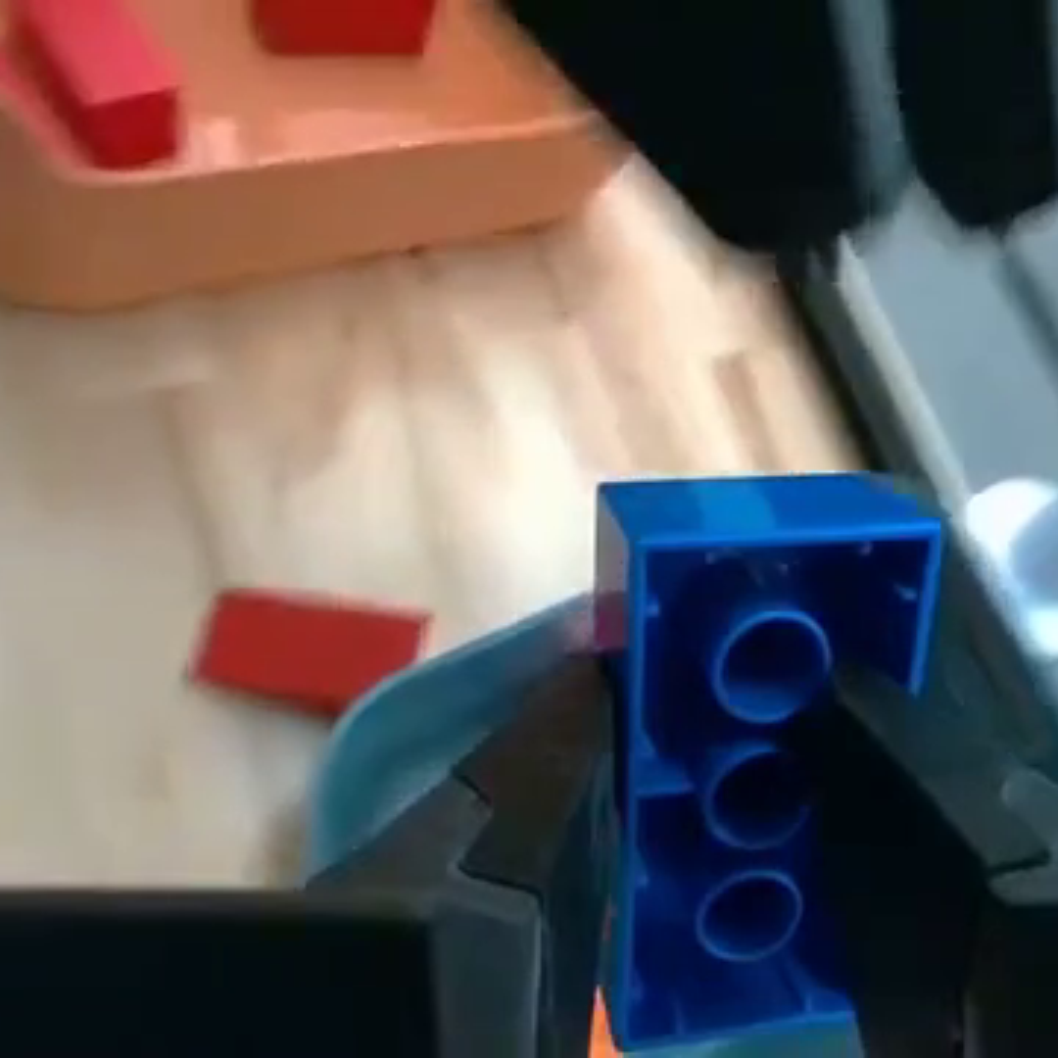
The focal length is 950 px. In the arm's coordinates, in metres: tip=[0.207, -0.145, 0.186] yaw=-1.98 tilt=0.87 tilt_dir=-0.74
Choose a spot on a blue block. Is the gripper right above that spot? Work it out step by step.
Blue block: at (765, 733)
Spot straight below the gripper: (689, 698)
Offset right in the picture ≈ 0.003 m
Offset up in the picture ≈ -0.006 m
Picture right, in the arm's axes = (cos(yaw), sin(yaw)) = (cos(-1.98), sin(-1.98)) = (-0.398, -0.917)
Picture up, in the arm's axes = (-sin(yaw), cos(yaw)) = (0.917, -0.398)
Move = offset right * picture right + offset up * picture up = 0.003 * (-0.398, -0.917) + (-0.006) * (0.917, -0.398) = (-0.007, 0.000) m
Target = tip + move = (0.207, -0.145) + (-0.007, 0.000) = (0.200, -0.145) m
Length of the move = sqrt((-0.007)^2 + 0.000^2) = 0.007 m
Lined up (within 0.02 m)? 0.007 < 0.02, so yes
